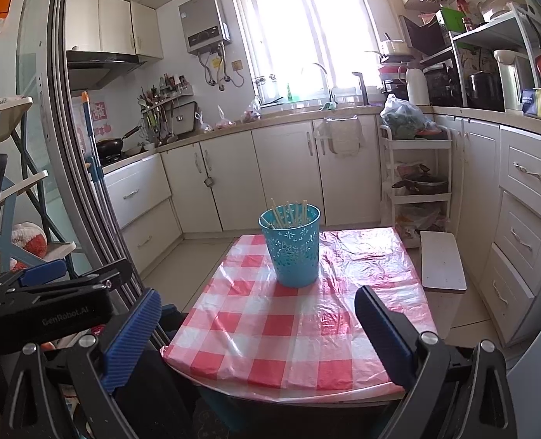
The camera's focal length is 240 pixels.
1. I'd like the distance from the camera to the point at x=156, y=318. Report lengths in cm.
Approximately 10.1 cm
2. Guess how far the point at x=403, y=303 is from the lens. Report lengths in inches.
Approximately 15.8 in
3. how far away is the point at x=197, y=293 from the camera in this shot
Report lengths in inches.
Approximately 48.8 in
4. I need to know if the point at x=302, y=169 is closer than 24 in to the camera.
No
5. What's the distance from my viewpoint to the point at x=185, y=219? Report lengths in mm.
Approximately 1778 mm
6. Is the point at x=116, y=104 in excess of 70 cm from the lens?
Yes
